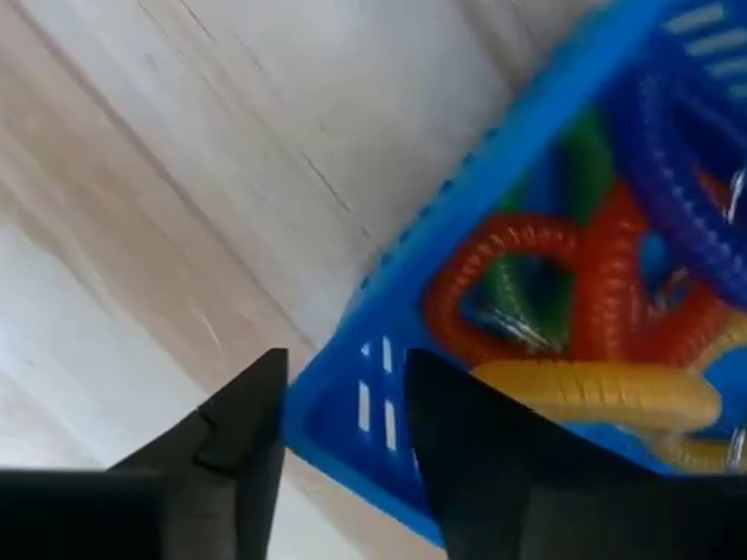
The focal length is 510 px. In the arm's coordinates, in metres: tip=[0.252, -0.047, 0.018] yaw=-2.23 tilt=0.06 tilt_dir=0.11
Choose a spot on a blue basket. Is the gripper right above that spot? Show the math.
Blue basket: at (484, 185)
Where the gripper would land: (345, 311)
Error right in the picture ~ 0.017 m
Error up in the picture ~ 0.041 m
Picture right, in the arm's axes = (cos(yaw), sin(yaw)) = (cos(-2.23), sin(-2.23)) = (-0.612, -0.790)
Picture up, in the arm's axes = (-sin(yaw), cos(yaw)) = (0.790, -0.612)
Move = error right * picture right + error up * picture up = 0.017 * (-0.612, -0.790) + 0.041 * (0.790, -0.612) = (0.022, -0.039) m
Target = tip + move = (0.252, -0.047) + (0.022, -0.039) = (0.274, -0.086) m
Distance to move = sqrt(0.022**2 + (-0.039)**2) = 0.045 m
Lined up (within 0.02 m)? 0.045 >= 0.02, so no
